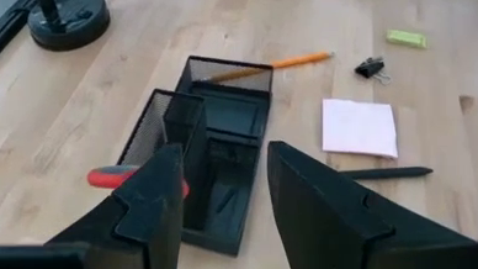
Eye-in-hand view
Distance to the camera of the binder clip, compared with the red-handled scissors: farther.
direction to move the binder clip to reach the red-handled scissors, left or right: left
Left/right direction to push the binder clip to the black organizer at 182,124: left.
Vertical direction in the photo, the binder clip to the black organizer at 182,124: down.
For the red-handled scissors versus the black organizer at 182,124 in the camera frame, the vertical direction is down.
